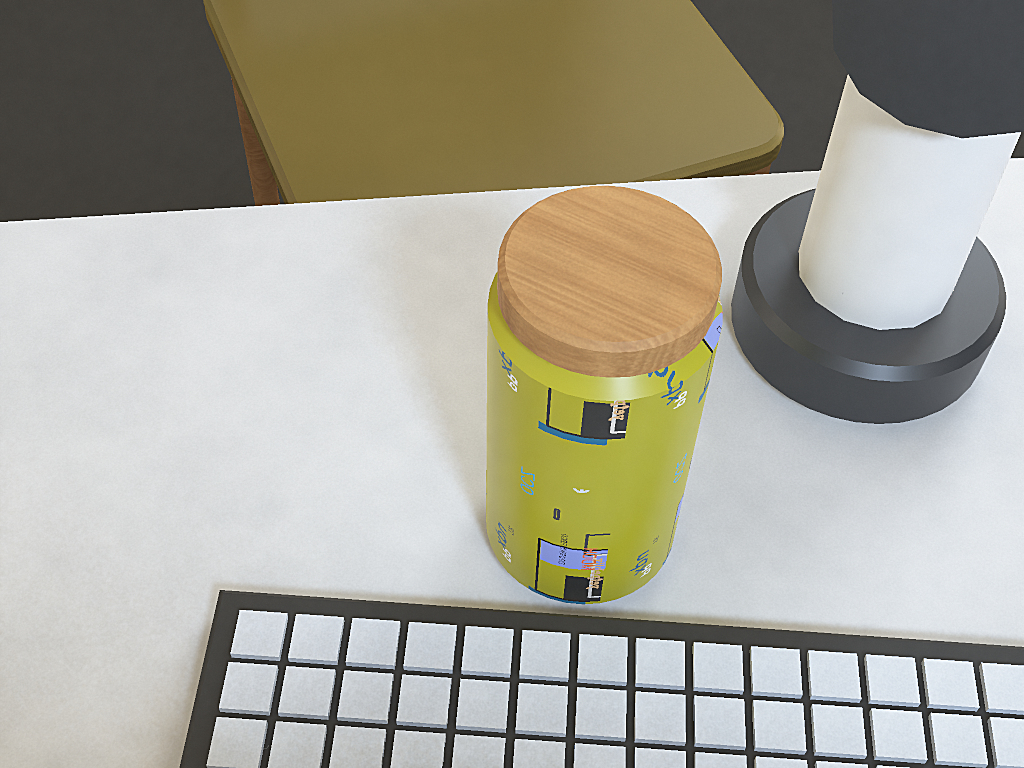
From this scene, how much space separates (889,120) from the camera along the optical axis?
1.418 feet

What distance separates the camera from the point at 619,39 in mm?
1243

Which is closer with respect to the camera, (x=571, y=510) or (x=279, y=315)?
(x=571, y=510)

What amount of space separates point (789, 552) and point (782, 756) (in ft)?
0.28

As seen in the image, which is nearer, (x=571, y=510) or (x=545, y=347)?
(x=545, y=347)

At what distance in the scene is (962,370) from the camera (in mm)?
500

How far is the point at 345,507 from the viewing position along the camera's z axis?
49.1 centimetres

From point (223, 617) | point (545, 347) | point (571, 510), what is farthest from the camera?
point (223, 617)

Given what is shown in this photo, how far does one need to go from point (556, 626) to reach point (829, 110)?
1566 millimetres

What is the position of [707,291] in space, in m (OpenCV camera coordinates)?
(0.054, -0.025, 0.366)

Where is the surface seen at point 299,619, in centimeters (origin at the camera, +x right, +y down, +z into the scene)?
(-7.1, 7.9, 44.4)

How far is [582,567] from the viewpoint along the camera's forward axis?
1.449ft

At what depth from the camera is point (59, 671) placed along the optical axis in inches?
17.70

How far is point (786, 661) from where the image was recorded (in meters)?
0.44

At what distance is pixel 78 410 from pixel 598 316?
0.25 metres

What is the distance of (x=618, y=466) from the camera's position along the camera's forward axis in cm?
39.4

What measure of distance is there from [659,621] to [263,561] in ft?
0.47

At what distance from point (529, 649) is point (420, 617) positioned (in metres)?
0.04

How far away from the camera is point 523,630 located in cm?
44.3

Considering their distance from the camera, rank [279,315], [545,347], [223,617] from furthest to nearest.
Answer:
[279,315]
[223,617]
[545,347]

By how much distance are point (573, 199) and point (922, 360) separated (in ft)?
0.58

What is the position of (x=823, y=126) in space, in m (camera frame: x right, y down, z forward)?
(0.435, -0.359, 1.858)
